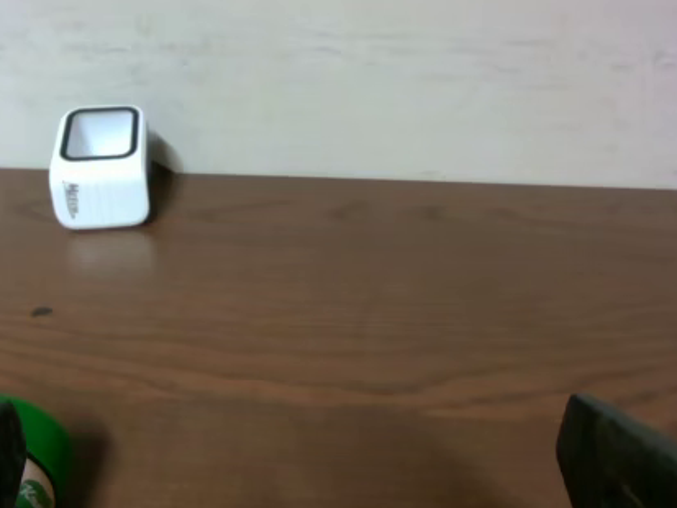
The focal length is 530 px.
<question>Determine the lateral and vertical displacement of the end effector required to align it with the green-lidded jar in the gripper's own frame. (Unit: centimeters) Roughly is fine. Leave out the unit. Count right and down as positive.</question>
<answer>(-11, +11)</answer>
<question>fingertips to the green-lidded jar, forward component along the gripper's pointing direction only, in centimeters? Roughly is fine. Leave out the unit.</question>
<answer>11</answer>
